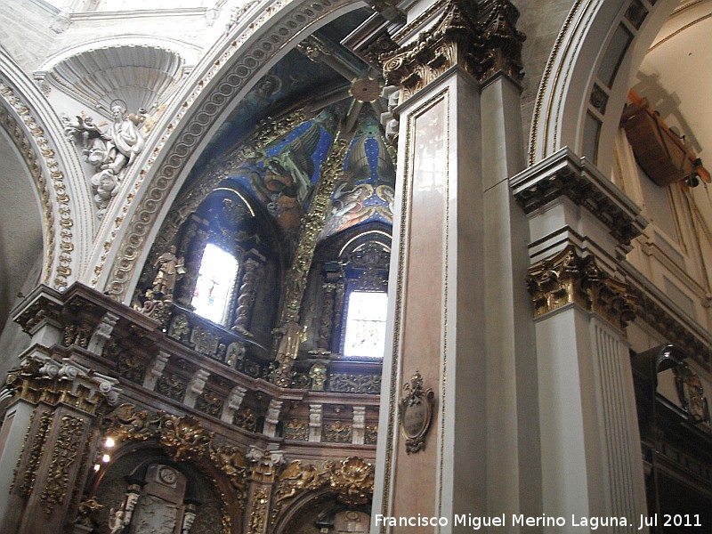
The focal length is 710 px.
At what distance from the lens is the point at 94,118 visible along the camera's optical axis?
39.7 ft

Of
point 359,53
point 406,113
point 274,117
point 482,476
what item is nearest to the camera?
point 482,476

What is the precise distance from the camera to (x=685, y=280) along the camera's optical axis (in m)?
8.95

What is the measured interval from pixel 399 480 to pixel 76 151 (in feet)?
31.3

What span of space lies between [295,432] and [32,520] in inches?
168

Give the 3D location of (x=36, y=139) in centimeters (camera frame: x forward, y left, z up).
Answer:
(1150, 516, 206)

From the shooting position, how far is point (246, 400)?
11.6 metres

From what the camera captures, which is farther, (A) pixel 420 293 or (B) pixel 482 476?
(A) pixel 420 293

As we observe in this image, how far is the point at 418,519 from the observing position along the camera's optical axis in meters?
3.84

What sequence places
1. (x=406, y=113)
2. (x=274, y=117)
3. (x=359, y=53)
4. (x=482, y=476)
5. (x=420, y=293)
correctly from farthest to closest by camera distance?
(x=274, y=117) → (x=359, y=53) → (x=406, y=113) → (x=420, y=293) → (x=482, y=476)

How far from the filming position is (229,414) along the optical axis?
11367 millimetres

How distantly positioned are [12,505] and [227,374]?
3642 mm

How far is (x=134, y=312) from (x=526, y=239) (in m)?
7.04

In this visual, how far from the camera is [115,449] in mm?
9812

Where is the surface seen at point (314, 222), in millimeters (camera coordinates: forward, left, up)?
(13484, 782, 850)

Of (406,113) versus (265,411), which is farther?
(265,411)

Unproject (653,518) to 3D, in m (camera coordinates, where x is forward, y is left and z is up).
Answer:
(5.54, -2.31, -1.95)

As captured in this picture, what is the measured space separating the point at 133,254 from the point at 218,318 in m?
1.99

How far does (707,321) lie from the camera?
8.90 m

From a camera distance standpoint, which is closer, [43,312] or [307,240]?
[43,312]

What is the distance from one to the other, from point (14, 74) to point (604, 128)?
9.90 metres

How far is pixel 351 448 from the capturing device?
1126cm

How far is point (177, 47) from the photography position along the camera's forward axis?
12008 millimetres
